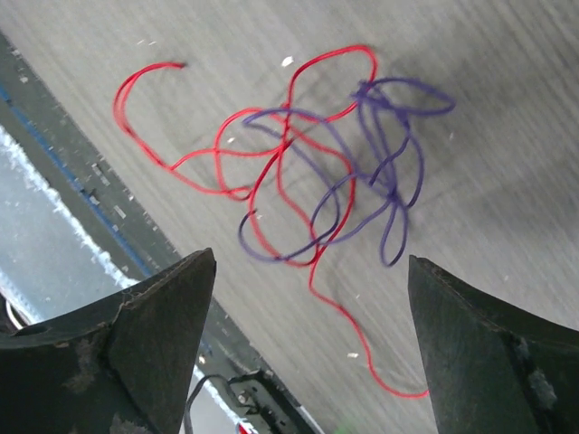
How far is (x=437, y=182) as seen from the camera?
0.551 ft

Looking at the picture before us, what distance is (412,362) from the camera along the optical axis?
23.0cm

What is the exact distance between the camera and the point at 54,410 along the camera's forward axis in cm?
6.4

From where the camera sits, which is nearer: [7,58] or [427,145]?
[427,145]

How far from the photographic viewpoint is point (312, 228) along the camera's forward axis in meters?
0.224

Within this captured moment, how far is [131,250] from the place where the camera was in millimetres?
363

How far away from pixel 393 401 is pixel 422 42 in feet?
0.732

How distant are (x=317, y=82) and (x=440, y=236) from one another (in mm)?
92

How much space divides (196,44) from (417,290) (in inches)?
6.59

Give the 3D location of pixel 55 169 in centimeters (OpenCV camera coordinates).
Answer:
(-21.0, -4.3, 36.6)

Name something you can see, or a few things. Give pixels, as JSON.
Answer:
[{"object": "purple strand", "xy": [421, 173]}, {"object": "cables", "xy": [350, 176]}, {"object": "red strand", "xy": [330, 56]}]

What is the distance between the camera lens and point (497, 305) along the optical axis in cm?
9.2

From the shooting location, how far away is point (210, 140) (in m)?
0.238

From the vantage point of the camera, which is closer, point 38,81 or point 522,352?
point 522,352

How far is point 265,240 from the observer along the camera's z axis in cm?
25.3

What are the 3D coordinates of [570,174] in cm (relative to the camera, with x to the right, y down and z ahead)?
(10.4, -1.6, 13.7)

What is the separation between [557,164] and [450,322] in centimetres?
8.4

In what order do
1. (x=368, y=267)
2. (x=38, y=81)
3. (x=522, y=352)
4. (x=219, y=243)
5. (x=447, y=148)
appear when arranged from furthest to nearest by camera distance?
(x=38, y=81) → (x=219, y=243) → (x=368, y=267) → (x=447, y=148) → (x=522, y=352)
